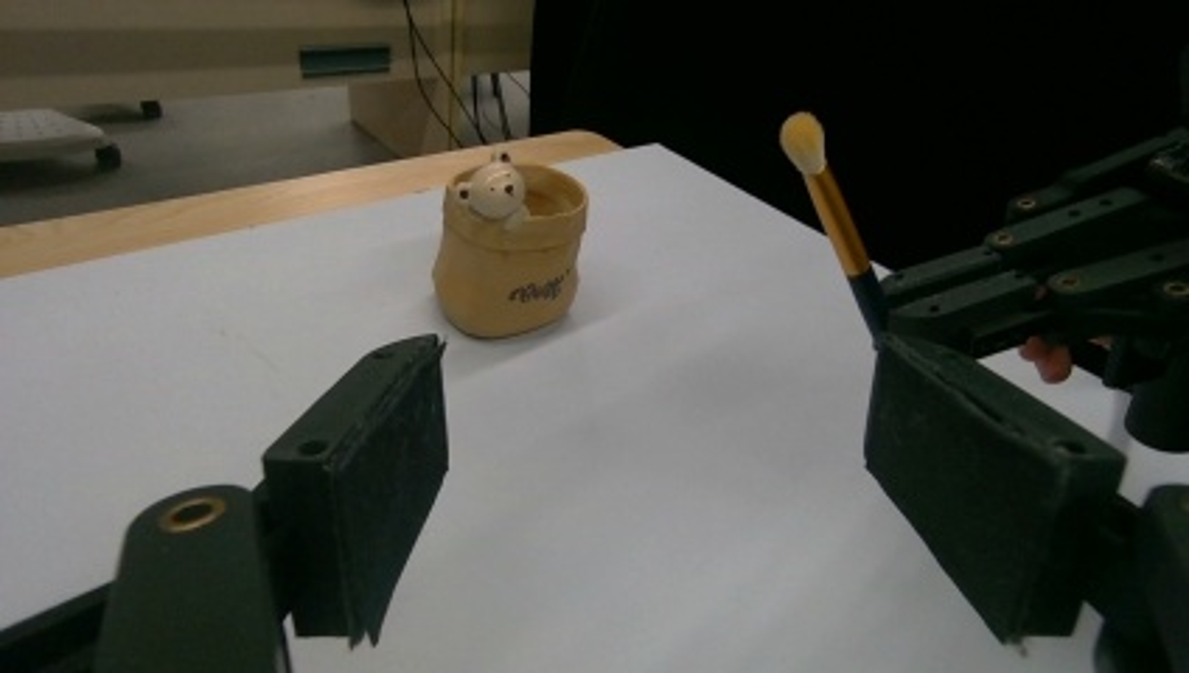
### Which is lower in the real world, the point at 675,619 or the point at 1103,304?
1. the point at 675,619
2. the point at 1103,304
1

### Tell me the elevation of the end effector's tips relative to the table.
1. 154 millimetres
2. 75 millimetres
1

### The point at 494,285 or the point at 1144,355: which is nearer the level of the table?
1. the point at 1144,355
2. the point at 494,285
2

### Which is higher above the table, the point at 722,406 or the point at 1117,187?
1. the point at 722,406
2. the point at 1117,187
2

